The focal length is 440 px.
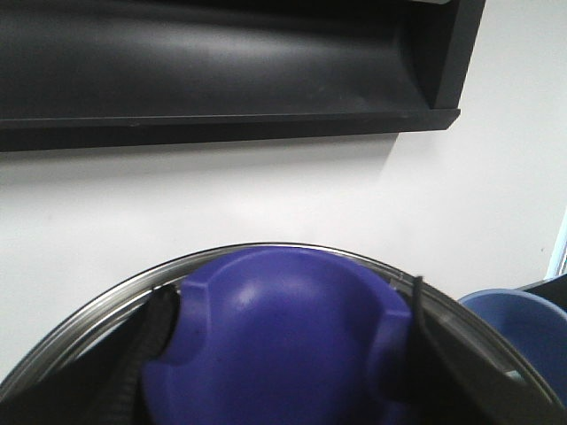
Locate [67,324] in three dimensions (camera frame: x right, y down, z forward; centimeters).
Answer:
(-6.9, 4.1, 14.1)

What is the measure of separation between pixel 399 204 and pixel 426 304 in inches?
15.24

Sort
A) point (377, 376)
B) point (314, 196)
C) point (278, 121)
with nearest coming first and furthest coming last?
point (377, 376), point (278, 121), point (314, 196)

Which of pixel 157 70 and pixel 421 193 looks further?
pixel 421 193

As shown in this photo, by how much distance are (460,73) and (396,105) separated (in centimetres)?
6.6

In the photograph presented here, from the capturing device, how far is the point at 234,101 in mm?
346

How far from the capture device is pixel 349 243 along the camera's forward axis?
0.520 meters

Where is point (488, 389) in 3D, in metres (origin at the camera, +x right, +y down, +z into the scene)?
(0.033, 0.031, 0.071)

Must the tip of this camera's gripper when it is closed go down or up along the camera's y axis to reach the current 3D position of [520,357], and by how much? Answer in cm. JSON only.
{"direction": "down", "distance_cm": 1.9}

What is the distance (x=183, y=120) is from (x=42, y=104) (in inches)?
3.52

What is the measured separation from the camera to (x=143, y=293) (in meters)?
0.154

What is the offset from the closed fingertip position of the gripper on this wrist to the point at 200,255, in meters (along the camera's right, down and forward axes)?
(-0.032, -0.009, 0.056)

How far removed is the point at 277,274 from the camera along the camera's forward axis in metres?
0.116

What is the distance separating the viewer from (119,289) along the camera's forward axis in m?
0.156

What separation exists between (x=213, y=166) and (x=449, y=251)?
37.8 centimetres

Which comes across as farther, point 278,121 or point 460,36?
point 460,36

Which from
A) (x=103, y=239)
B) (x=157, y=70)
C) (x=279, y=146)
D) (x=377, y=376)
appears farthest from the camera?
(x=279, y=146)

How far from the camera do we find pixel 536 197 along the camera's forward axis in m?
0.664

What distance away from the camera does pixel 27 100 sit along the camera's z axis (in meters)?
0.280

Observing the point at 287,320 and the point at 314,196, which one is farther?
the point at 314,196

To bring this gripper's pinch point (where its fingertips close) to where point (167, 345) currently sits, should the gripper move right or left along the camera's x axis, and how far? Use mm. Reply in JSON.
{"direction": "left", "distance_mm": 26}

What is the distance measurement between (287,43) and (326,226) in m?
0.208

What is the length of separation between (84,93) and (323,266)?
0.246 metres

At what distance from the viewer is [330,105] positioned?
387 millimetres

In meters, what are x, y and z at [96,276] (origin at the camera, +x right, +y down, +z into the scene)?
(-0.165, 0.072, 0.387)

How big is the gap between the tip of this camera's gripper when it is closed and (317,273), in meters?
0.015

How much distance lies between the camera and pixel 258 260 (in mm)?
116
